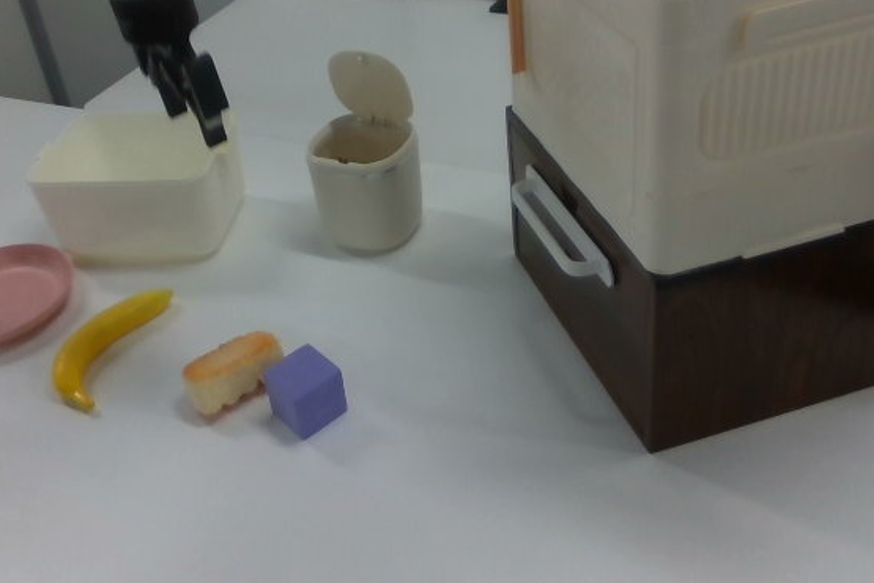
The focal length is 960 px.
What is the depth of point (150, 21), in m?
0.88
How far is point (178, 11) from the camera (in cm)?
88.6
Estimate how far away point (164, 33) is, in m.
0.89
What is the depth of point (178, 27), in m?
0.89
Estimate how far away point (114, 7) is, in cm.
88.4
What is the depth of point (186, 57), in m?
0.90
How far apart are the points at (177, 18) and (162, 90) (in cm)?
12.8
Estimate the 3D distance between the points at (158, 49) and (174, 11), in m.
0.06
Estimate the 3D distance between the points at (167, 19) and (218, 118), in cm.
10.7
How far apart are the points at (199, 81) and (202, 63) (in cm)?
1.6
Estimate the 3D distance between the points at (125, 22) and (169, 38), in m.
0.04
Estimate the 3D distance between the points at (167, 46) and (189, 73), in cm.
4.4
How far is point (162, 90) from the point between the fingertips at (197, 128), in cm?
5.6
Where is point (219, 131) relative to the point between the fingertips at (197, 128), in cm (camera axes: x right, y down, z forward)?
3.1, 0.7, -5.0
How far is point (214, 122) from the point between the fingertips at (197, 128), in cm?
6.1
